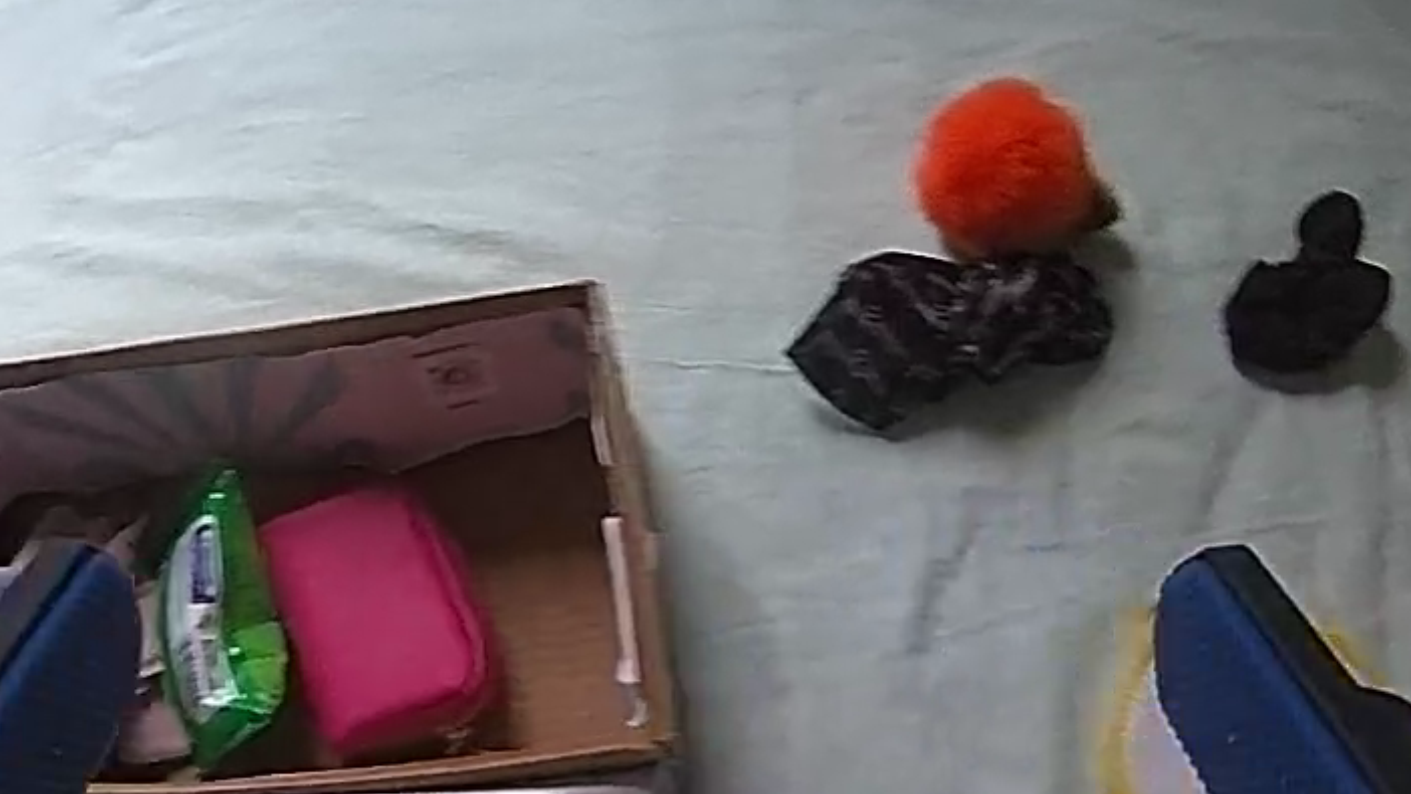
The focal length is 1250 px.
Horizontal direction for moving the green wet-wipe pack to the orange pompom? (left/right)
right

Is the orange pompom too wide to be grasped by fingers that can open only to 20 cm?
no

